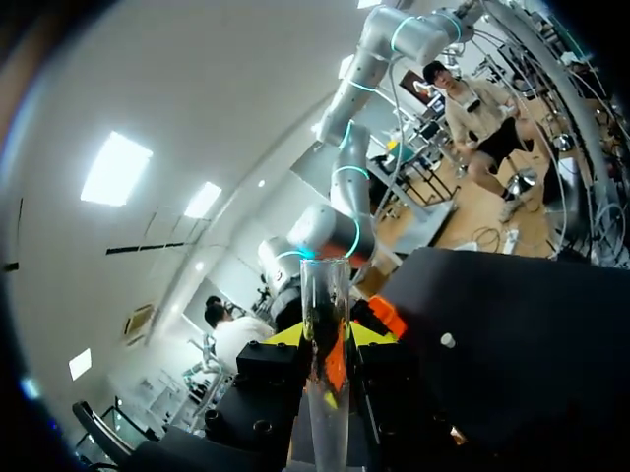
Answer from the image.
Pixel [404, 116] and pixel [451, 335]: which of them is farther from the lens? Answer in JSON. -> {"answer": "pixel [404, 116]"}
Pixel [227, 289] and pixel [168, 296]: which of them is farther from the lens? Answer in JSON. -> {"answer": "pixel [227, 289]"}
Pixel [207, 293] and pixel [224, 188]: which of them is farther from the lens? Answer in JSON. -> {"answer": "pixel [207, 293]"}
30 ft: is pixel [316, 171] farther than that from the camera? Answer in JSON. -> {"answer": false}
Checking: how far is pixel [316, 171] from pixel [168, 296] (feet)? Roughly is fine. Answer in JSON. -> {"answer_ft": 15}
